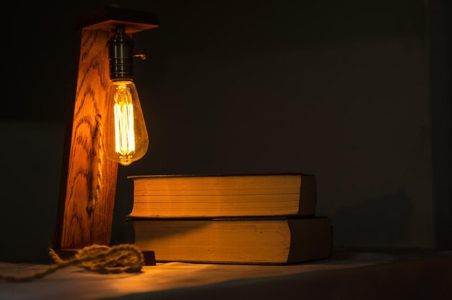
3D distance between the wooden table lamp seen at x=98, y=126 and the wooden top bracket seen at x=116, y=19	0.16m
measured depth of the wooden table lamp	1.57m
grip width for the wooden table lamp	0.11m
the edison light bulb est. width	0.06m
